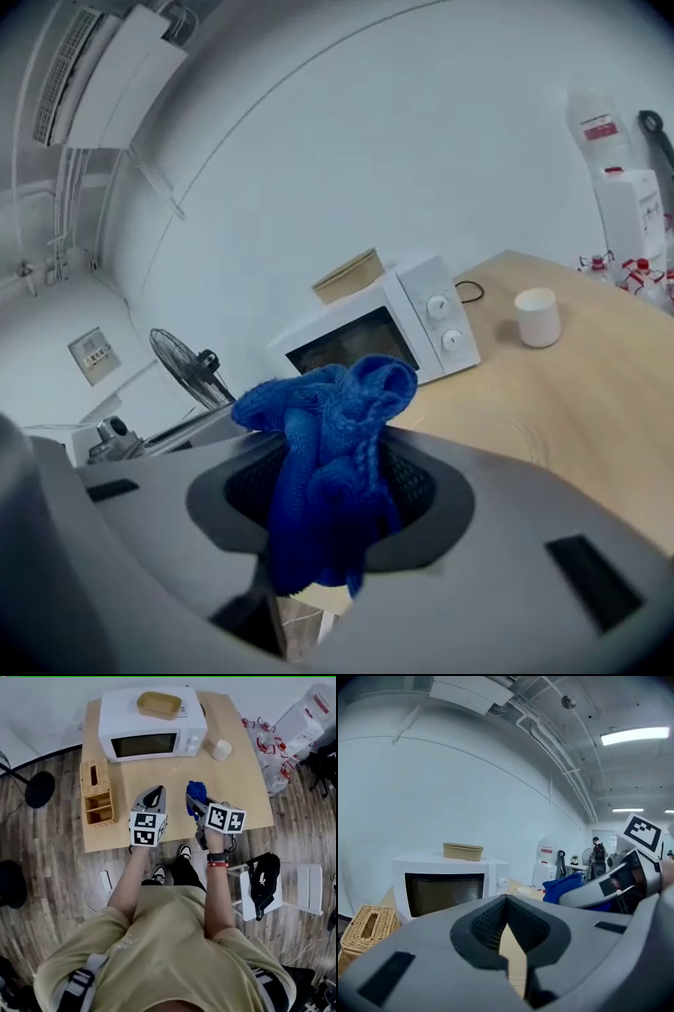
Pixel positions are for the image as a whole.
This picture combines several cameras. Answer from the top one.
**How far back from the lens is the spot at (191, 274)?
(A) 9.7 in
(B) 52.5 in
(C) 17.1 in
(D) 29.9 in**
B

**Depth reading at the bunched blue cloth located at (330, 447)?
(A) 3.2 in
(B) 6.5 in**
A

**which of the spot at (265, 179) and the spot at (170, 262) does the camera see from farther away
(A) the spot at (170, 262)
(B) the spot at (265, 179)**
A

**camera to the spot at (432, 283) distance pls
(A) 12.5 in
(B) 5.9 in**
A

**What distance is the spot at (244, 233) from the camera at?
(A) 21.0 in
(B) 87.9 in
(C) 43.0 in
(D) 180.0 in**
C

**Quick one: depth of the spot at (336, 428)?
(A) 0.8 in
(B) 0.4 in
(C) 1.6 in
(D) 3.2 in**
D

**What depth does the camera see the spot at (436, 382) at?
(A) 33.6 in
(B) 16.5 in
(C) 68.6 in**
B

